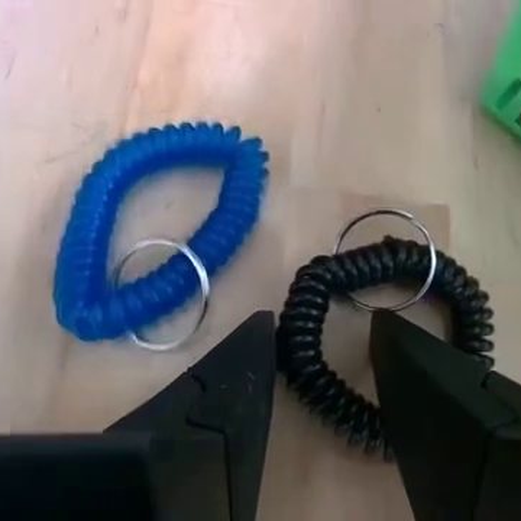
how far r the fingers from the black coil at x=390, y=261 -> Approximately 0.024 m
